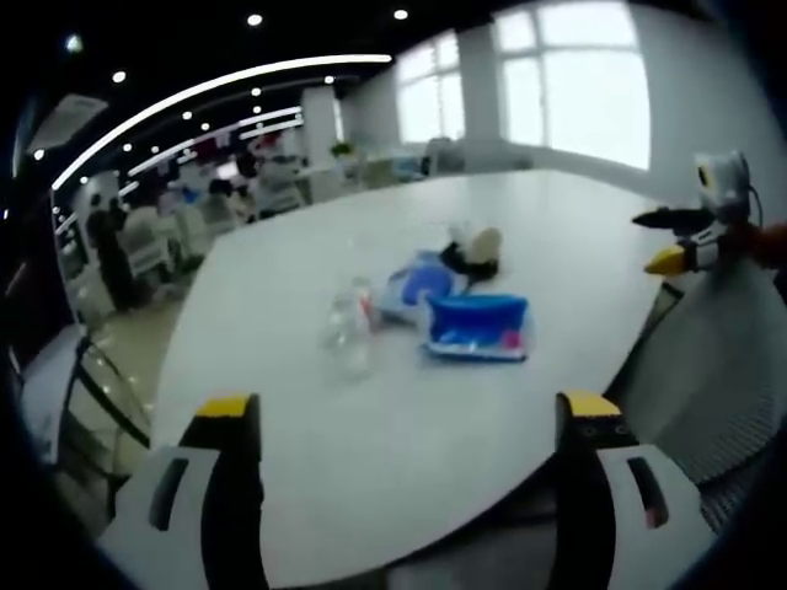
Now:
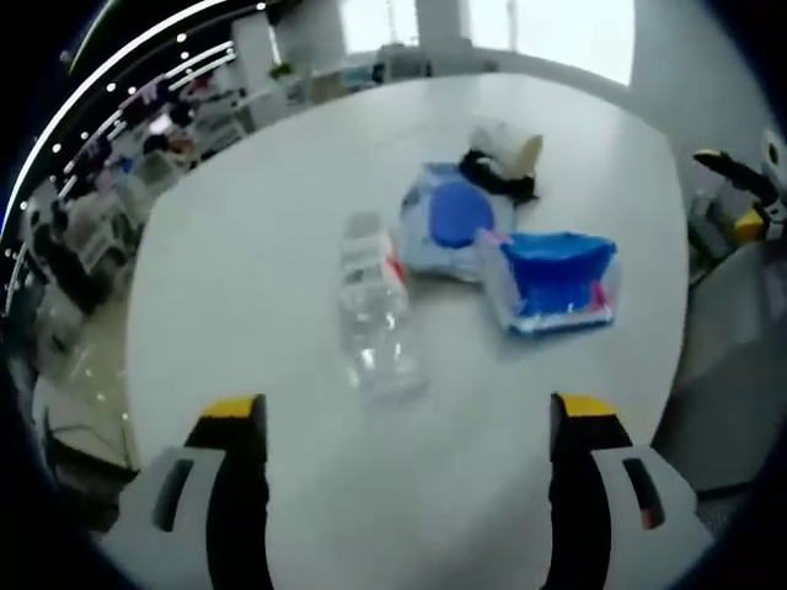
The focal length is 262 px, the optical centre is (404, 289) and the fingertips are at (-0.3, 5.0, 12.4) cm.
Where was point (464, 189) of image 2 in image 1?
[436, 270]
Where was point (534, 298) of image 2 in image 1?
[451, 334]
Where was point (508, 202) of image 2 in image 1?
[466, 278]
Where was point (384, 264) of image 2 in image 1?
[357, 305]
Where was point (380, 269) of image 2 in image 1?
[352, 307]
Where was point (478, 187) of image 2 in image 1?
[450, 269]
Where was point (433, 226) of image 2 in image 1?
[404, 291]
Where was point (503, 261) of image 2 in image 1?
[429, 308]
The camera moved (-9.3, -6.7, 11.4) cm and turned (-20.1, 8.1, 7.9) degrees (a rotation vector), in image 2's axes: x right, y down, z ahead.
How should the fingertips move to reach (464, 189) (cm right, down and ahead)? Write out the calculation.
Match in image 1: (436, 270)
Lens distortion: small
Corrected for the turn = (436, 270) rotated by (20.1, -8.1, -7.9) degrees = (390, 170)
Parallax in x = 390 − 464 = -74 px
Pixels from centre = 390 − 404 = -14 px
Depth = (focal length × move right − pixels from centre × move ahead) ÷ parallax = (262 × (-9.3) − (-14) × 11.4) ÷ (-74) = (-2436.6 − (-159.6)) ÷ (-74) = -2277 ÷ (-74) = 30.8 cm
Right of the camera ≈ 7.5 cm
Down from the camera ≈ -12.5 cm
From the fingertips = (right, down, depth) − fingertips = (7.5, -12.5, 30.8) − (-0.3, 5.0, 12.4) = (7.8, -17.5, 18.4) cm
Between the fingers? no
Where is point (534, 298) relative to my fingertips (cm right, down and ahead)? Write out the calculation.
Match in image 1: (451, 334)
Lens distortion: too large to triangulate
Depth by eye ≈ 19.0 cm
Right of the camera ≈ 10.3 cm
Down from the camera ≈ 0.7 cm
From the fingertips = (right, down, depth) − fingertips = (10.3, 0.7, 19.0) − (-0.3, 5.0, 12.4) = (10.6, -4.3, 6.6) cm
Between the fingers? no
